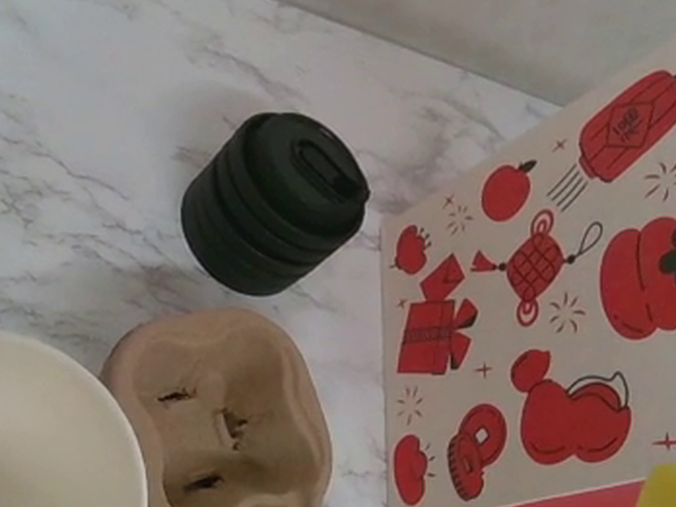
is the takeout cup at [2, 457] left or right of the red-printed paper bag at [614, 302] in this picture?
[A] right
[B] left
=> [B]
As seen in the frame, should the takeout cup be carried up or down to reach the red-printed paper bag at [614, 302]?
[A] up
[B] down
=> [A]
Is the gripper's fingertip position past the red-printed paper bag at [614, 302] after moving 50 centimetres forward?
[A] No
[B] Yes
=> [B]
